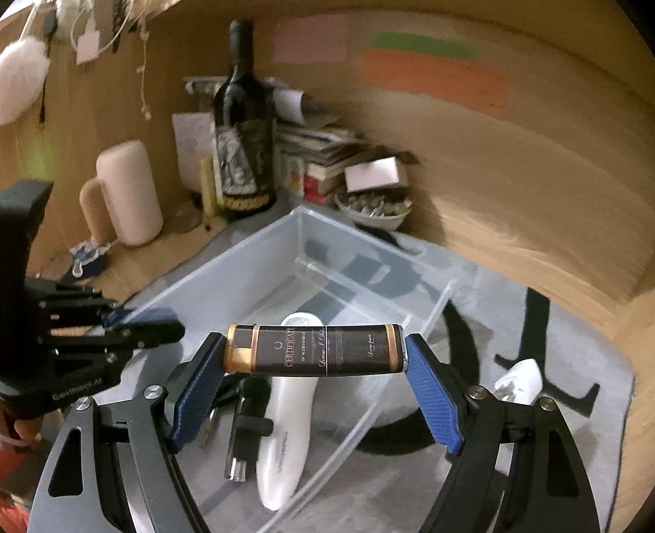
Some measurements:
[INFO] the spot at [392, 90]–the spot at [326, 425] distance (centimetres): 41.0
[INFO] the spot at [392, 90] observed depth (centimetres): 31.9
[INFO] camera proximity the spot at [456, 130] vs the spot at [161, 175]: spot at [456, 130]
[INFO] the spot at [272, 200] observed depth (centimetres): 34.7
[INFO] larger camera distance the spot at [338, 292] or the spot at [326, 425]: spot at [338, 292]
[INFO] the spot at [177, 67] distance to camera (centimetres): 29.8
[INFO] Euclidean the spot at [161, 175]–the spot at [177, 67] (centimetres): 19.3
